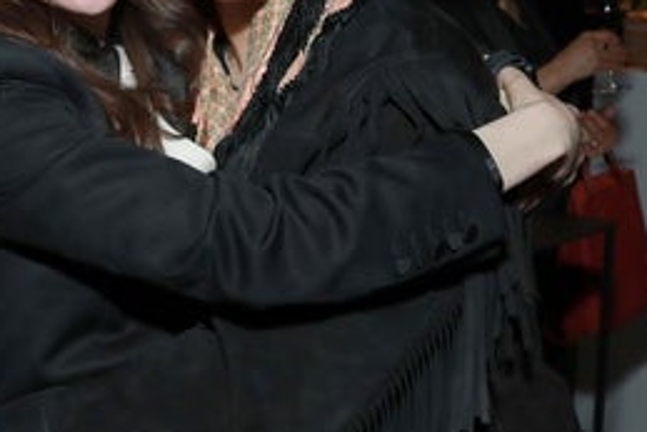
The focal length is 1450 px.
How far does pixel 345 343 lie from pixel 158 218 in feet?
0.67

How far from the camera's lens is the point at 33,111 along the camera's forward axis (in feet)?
4.13

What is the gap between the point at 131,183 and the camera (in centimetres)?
122

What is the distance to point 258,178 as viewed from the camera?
4.43 ft

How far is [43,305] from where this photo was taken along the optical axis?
4.36ft

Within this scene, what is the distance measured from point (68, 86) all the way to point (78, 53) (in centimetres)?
13

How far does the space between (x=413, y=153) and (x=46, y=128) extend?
319 mm

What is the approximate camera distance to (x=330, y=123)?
133 centimetres

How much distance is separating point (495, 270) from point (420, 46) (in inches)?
8.7

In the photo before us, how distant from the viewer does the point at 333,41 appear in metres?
1.40

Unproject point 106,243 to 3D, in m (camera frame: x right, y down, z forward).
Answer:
(-0.18, 0.02, 1.22)

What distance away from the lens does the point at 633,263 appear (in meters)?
3.62

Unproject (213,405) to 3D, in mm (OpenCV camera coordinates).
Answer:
(-96, 165, 1257)

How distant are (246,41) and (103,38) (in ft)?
0.52

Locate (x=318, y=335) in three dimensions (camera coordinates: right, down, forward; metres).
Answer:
(0.00, 0.11, 1.28)

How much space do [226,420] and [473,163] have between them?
31cm

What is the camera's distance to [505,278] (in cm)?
133

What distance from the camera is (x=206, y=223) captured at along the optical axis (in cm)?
121
